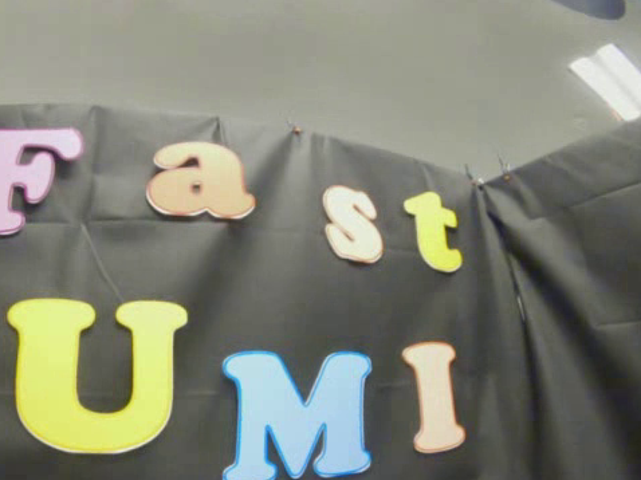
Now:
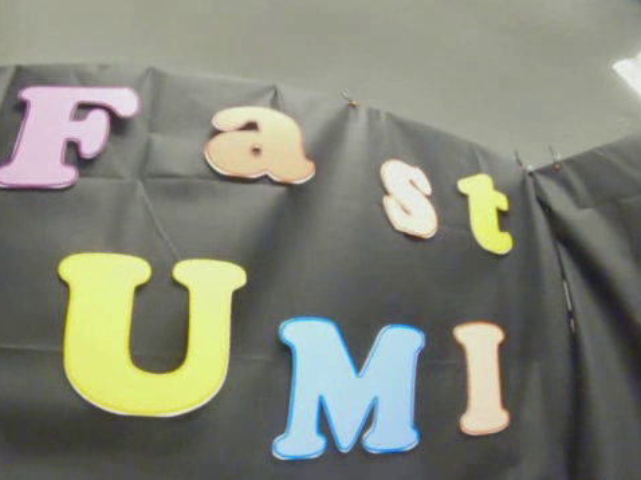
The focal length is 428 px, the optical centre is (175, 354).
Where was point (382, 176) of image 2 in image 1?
[325, 203]
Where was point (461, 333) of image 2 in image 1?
[410, 354]
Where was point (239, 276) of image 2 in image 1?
[180, 316]
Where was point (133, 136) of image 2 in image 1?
[77, 178]
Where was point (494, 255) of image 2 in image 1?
[442, 273]
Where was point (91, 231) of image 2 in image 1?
[38, 276]
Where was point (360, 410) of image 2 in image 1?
[308, 437]
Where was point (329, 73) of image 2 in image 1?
[277, 95]
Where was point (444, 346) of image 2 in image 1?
[393, 368]
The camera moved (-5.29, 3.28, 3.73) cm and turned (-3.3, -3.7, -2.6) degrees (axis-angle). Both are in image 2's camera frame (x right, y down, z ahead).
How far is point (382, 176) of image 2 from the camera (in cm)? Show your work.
Same point in image 1: (325, 203)
Lens distortion: too large to triangulate
Depth by eye ≈ 90.9 cm
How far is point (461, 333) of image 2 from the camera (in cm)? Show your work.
Same point in image 1: (410, 354)
Lens distortion: too large to triangulate
Depth by eye ≈ 87.9 cm
